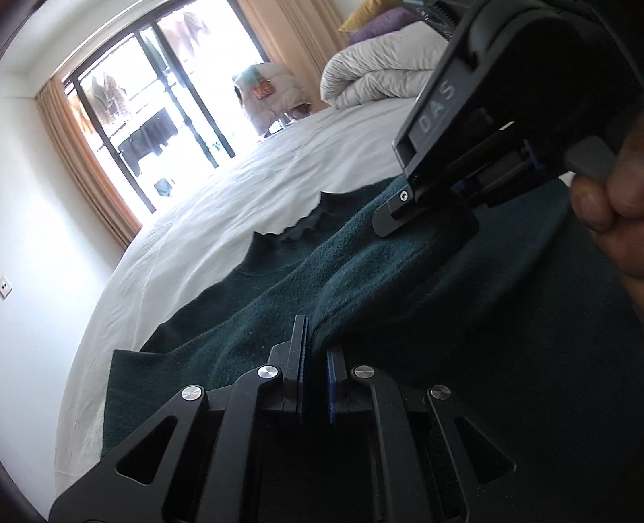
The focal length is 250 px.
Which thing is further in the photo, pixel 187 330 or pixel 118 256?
pixel 118 256

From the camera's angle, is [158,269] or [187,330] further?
[158,269]

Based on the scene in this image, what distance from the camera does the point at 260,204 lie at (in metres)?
0.456

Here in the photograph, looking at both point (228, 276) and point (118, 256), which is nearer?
point (228, 276)

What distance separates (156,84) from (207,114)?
2.263 ft

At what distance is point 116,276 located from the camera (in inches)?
23.62

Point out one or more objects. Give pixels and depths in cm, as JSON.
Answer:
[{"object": "duvet", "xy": [374, 76], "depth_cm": 86.1}]

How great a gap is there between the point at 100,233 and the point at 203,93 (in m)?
1.605

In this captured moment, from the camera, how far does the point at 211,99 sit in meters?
1.896

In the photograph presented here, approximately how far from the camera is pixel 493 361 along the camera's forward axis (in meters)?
0.105

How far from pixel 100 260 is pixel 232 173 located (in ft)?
5.140

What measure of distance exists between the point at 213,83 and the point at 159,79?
0.561 meters

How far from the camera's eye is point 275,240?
1.026 ft

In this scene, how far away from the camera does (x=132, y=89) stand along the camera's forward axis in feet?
5.028

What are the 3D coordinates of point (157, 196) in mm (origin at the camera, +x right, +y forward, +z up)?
(-1599, 2172, 661)

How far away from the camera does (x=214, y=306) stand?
0.822 feet

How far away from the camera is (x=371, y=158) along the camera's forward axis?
40.1 cm

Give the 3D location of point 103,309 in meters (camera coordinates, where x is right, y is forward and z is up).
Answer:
(-0.526, 0.456, -0.123)
